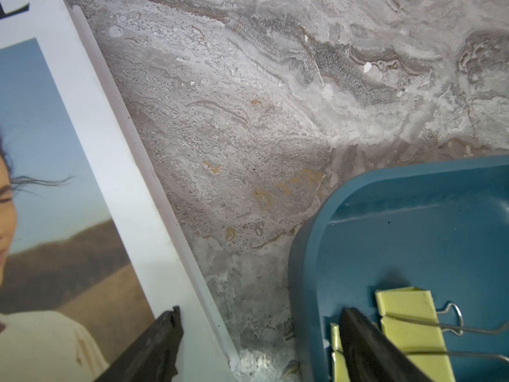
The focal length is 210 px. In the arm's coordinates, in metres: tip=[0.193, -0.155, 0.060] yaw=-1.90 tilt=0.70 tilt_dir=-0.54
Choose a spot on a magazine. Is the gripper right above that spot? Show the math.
Magazine: pixel (77, 261)
Where the gripper would land: (249, 288)
Gap right in the image ≈ -0.081 m
Gap up in the image ≈ 0.021 m
Image right, in the arm's axes = (cos(yaw), sin(yaw)) = (cos(-1.90), sin(-1.90)) = (-0.323, -0.946)
Image up, in the arm's axes = (-sin(yaw), cos(yaw)) = (0.946, -0.323)
Move = gap right * image right + gap up * image up = -0.081 * (-0.323, -0.946) + 0.021 * (0.946, -0.323) = (0.046, 0.070) m
Goal = tip + move = (0.193, -0.155) + (0.046, 0.070) = (0.239, -0.085) m
Length of the move = sqrt(0.046^2 + 0.070^2) = 0.084 m
Lined up (within 0.02 m)? 0.084 >= 0.02, so no
